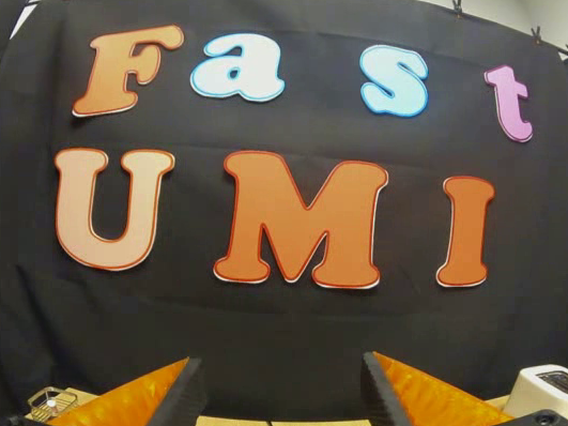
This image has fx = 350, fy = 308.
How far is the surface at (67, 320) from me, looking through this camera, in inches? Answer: The camera is 26.5 in from the surface at (67, 320).
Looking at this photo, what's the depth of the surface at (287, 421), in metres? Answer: I'd estimate 0.675 m.
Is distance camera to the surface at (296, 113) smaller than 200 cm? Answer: Yep
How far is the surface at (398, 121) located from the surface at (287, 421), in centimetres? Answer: My estimate is 85.8 cm.
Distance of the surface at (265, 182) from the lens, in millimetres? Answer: That's 724 mm.
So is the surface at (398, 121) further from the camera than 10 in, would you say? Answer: Yep
